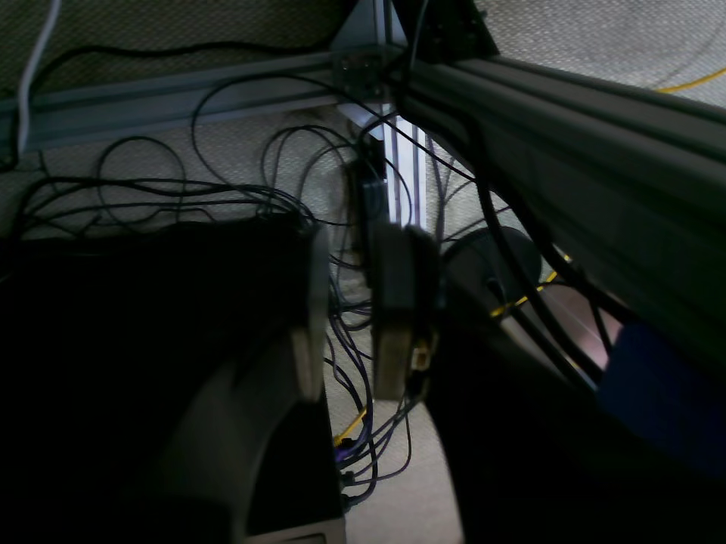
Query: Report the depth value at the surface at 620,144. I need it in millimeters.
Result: 160 mm
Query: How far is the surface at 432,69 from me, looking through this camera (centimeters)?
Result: 31.7 cm
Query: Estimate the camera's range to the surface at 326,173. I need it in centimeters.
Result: 60.3 cm
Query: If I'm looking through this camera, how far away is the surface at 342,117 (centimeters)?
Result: 56.6 cm
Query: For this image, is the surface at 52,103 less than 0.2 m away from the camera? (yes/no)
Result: no
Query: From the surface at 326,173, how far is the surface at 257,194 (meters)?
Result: 0.105 m
